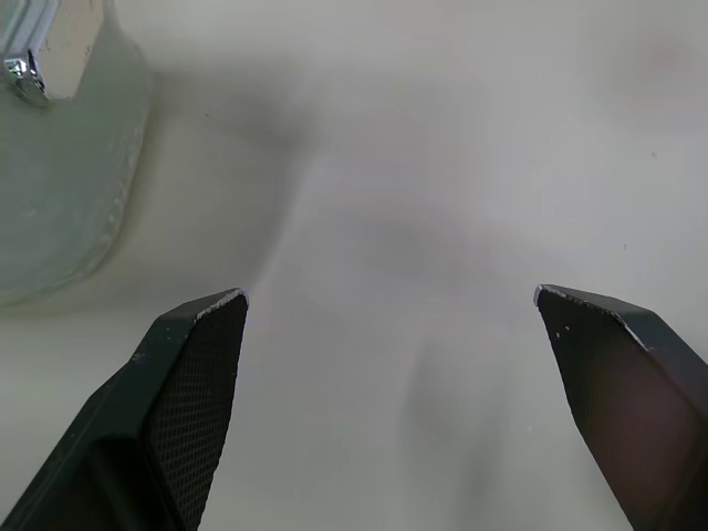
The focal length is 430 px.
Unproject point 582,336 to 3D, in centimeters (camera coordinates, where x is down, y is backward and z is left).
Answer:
(1.3, -8.1, -4.4)

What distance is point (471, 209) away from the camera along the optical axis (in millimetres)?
152

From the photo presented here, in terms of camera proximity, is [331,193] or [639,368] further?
[331,193]

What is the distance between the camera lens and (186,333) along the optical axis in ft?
0.225

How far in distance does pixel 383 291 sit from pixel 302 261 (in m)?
0.031

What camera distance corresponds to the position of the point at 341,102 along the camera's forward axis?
18.1 centimetres

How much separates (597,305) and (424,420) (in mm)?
66

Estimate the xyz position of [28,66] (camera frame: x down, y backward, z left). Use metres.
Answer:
(-0.052, -0.109, 0.082)

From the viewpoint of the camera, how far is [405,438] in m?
0.126

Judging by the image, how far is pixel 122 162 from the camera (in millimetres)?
174

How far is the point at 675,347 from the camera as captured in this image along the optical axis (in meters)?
0.065

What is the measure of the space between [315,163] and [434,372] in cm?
9.2

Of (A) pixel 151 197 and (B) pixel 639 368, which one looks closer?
(B) pixel 639 368

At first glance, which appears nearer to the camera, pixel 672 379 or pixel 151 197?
pixel 672 379

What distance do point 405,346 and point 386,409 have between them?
0.78 inches

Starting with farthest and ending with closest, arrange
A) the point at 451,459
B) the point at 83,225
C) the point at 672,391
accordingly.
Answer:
the point at 83,225 > the point at 451,459 > the point at 672,391

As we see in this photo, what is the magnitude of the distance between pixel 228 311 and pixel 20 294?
0.123 m

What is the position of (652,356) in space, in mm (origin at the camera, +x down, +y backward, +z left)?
(13, -64, -45)

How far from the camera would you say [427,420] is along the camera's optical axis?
12.6 centimetres

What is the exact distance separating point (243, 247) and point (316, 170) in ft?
0.135

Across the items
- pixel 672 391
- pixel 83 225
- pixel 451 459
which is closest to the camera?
pixel 672 391

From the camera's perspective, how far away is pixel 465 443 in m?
0.122

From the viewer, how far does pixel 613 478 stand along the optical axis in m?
0.072
